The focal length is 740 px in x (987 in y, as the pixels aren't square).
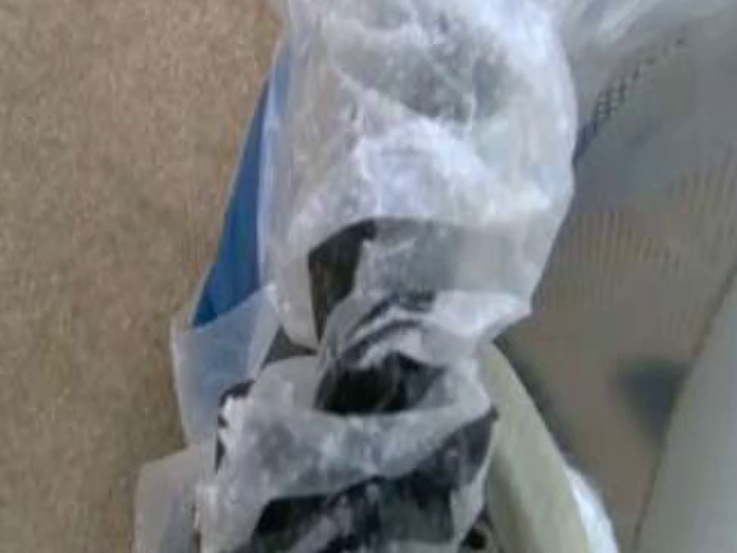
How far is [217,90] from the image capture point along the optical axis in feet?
1.274

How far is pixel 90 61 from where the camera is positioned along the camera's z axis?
0.356 metres

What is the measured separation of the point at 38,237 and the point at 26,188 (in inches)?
0.72

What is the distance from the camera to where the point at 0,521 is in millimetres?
281

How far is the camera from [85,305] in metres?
0.323

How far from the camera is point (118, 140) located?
0.352 m

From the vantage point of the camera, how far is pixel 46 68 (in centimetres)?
34.3

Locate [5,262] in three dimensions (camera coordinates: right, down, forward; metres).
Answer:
(-0.161, -0.006, 0.309)

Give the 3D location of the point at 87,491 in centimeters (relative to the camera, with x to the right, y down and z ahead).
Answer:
(-12.2, 6.9, 30.2)

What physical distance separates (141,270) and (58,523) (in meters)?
0.097

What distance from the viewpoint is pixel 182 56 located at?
383 millimetres

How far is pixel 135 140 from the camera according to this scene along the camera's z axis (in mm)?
357
